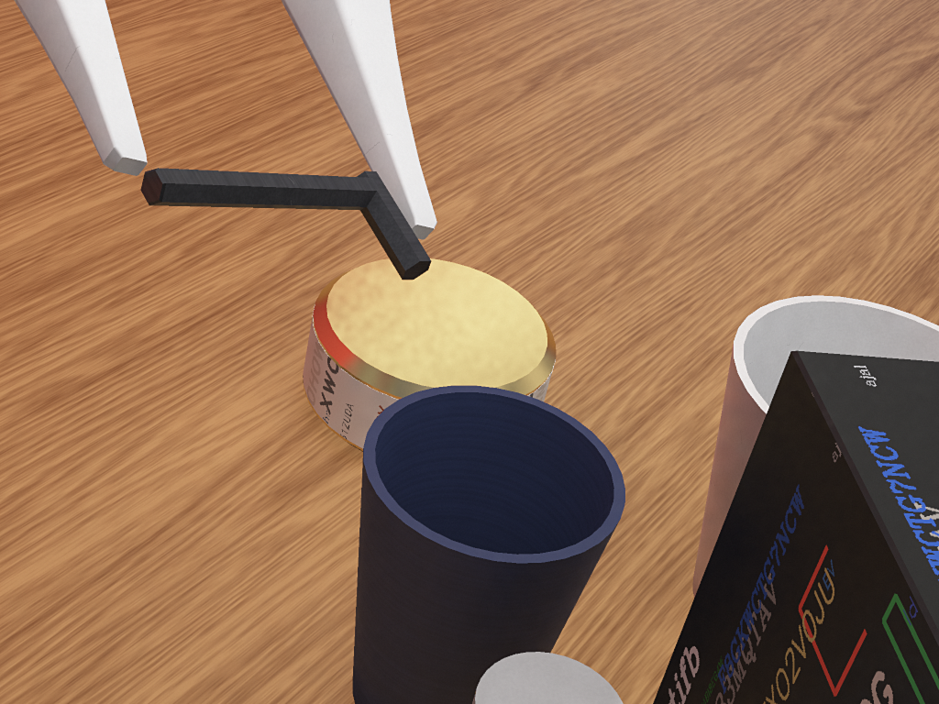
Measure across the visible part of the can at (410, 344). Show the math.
Real size: about 8.5 cm
Edges: (302, 374), (535, 310)
Size in the image = sqrt((535 - 302)^2 + (374 - 310)^2) = 242 px
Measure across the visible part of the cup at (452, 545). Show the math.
Real size: about 6.2 cm
Edges: (359, 541), (601, 553)
Size in the image = sqrt((601 - 359)^2 + (553 - 541)^2) = 242 px
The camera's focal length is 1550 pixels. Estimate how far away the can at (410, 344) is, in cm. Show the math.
Distance = focal length * real size / size in the image = 1550 * 8.5 / 242 = 54.4 cm
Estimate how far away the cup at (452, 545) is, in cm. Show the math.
Distance = focal length * real size / size in the image = 1550 * 6.2 / 242 = 39.7 cm
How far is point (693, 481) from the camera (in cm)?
54.5
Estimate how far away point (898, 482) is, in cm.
28.5
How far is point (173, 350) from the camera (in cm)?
54.7
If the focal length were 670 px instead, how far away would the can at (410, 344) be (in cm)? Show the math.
Distance = focal length * real size / size in the image = 670 * 8.5 / 242 = 23.5 cm
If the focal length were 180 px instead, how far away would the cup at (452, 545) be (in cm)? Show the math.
Distance = focal length * real size / size in the image = 180 * 6.2 / 242 = 4.6 cm
